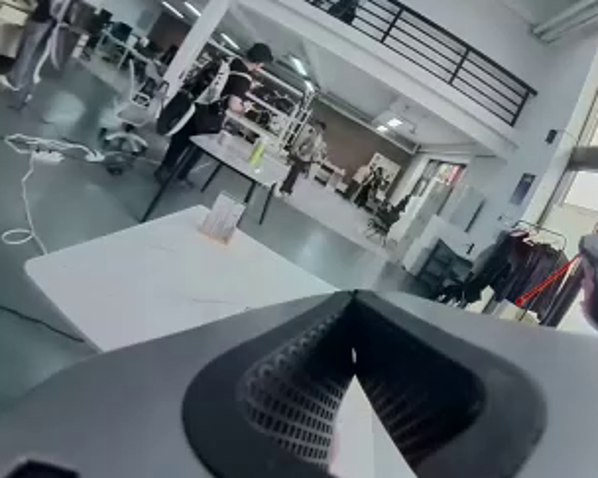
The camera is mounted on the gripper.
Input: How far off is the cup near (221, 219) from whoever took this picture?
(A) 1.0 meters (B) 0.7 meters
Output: A
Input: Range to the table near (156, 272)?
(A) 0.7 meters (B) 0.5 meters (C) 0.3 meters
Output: A
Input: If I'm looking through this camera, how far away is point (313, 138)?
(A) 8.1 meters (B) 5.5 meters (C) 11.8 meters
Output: B
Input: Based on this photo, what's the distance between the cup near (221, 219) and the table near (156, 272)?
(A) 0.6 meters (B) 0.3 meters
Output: B
